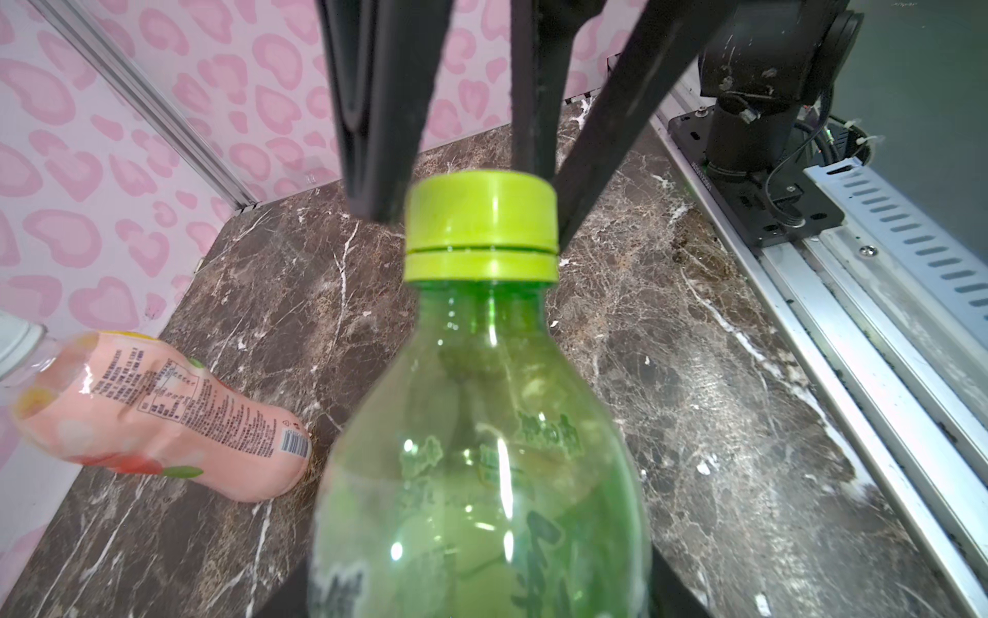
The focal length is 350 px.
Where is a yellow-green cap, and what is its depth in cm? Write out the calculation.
Pixel: (481, 233)
Opposite edges: (481, 279), (482, 171)
Apparent size = √((482 - 481)² + (279 - 171)²) = 108 px
Real size ≈ 1.7 cm
Depth = focal length · real size / apparent size = 350 · 1.7 / 108 = 5.5 cm
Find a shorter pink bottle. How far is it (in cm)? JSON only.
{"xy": [125, 406], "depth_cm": 18.8}
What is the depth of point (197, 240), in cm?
61.2
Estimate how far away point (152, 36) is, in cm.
51.6
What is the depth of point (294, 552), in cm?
27.0
